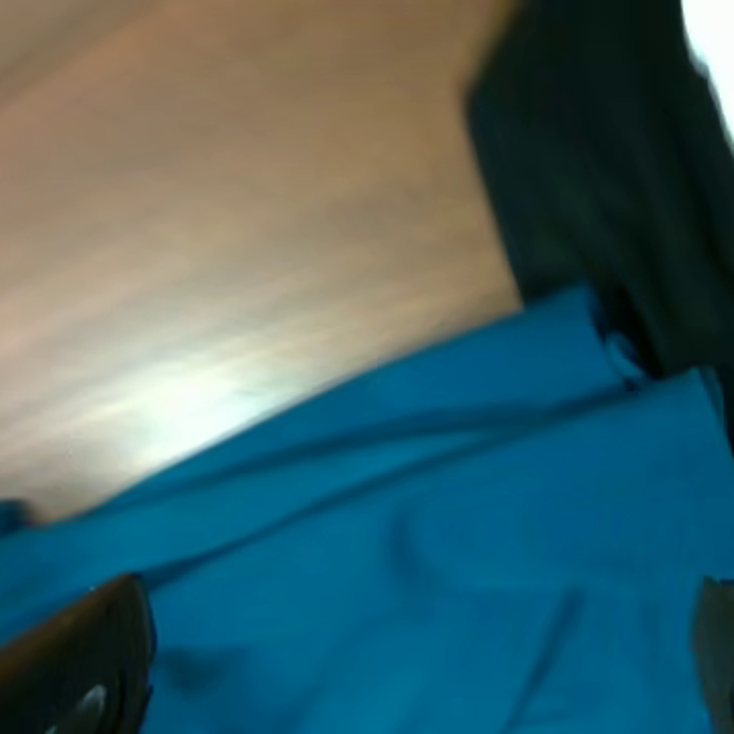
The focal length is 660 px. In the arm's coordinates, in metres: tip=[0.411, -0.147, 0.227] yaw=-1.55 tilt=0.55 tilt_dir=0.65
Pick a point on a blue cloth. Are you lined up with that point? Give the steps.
Blue cloth: at (427, 557)
Where the gripper would land: (598, 448)
Gap right in the picture ≈ -0.085 m
Gap up in the picture ≈ -0.060 m
Picture right, in the arm's axes = (cos(yaw), sin(yaw)) = (cos(-1.55), sin(-1.55)) = (0.021, -1.000)
Picture up, in the arm's axes = (-sin(yaw), cos(yaw)) = (1.000, 0.021)
Move = gap right × picture right + gap up × picture up = -0.085 × (0.021, -1.000) + (-0.060) × (1.000, 0.021) = (-0.062, 0.084) m
Goal = tip + move = (0.411, -0.147) + (-0.062, 0.084) = (0.349, -0.063) m
Distance to move = √((-0.062)² + 0.084²) = 0.104 m
Lined up (within 0.02 m)? 0.104 ≥ 0.02, so no
